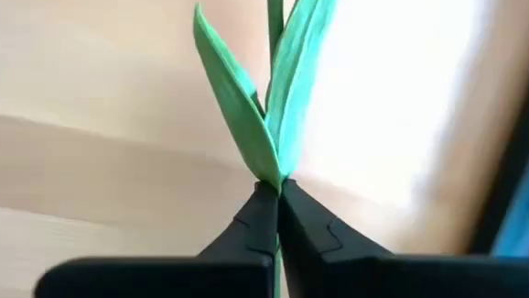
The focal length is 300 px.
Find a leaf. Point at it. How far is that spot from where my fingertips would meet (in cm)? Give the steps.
Where the fingertips would meet: at (277, 192), depth ≈ 10.9 cm
Leaf: at (230, 81), depth ≈ 10.3 cm
Forward = object depth - fingertip depth = 10.3 - 10.9 = -0.6 cm
Right of the fingertips ≈ -1.7 cm
Down from the fingertips ≈ -4.0 cm
Straight-line distance = √(forward² + right² + down²) = √((-0.6)² + (-1.7)² + (-4.0)²) = 4.4 cm
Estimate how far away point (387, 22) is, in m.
0.197
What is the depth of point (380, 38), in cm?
19.8
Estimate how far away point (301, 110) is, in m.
0.108
